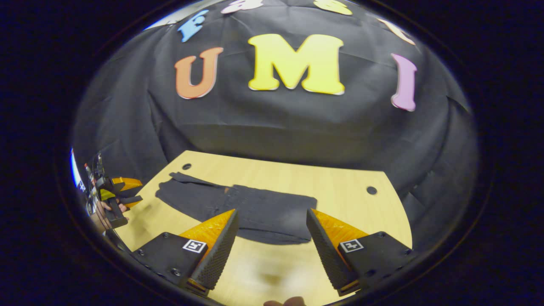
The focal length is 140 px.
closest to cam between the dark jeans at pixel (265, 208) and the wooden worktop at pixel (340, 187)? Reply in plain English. For the dark jeans at pixel (265, 208) versus the wooden worktop at pixel (340, 187), closer to the camera is the dark jeans.
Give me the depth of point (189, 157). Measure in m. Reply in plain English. Measured from the camera, point (189, 157) is 0.669 m away.
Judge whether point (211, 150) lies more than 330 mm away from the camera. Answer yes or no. Yes
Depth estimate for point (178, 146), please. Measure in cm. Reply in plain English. Along the camera's viewing axis, point (178, 146) is 71.4 cm out.
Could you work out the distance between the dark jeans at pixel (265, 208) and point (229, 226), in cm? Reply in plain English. The estimated distance from point (229, 226) to the dark jeans at pixel (265, 208) is 28.1 cm.
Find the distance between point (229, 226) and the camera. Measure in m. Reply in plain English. From the viewpoint of this photo, point (229, 226) is 0.106 m away.
